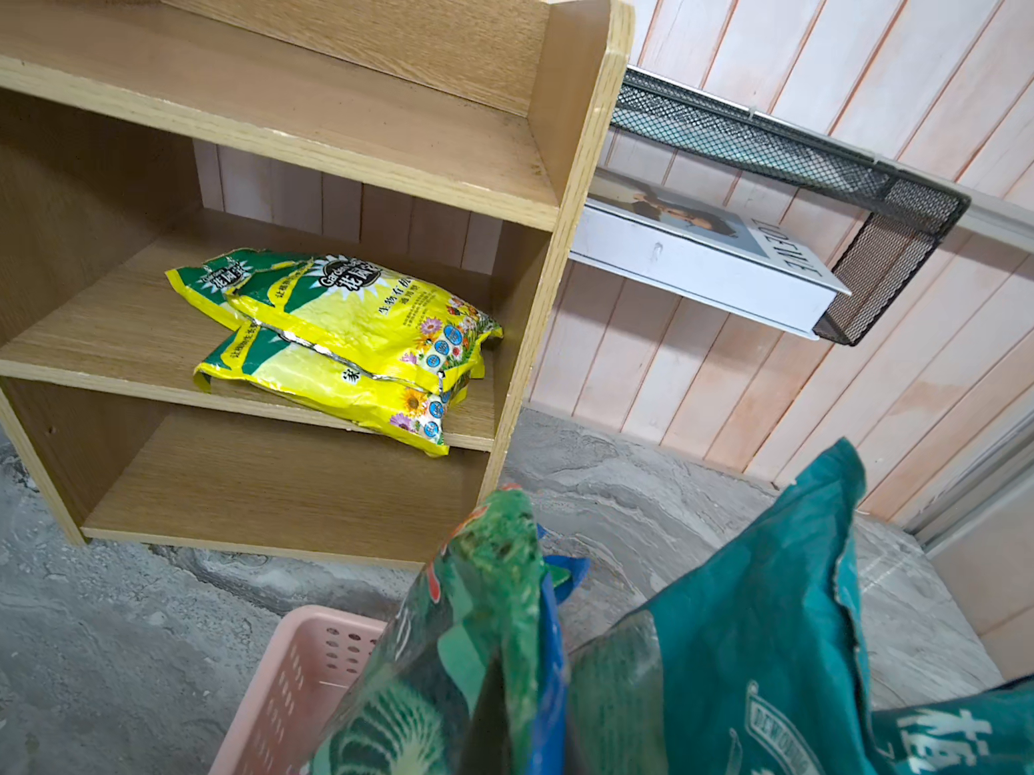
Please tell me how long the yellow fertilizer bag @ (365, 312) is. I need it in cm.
14.4 cm
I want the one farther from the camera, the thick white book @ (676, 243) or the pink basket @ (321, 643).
the thick white book
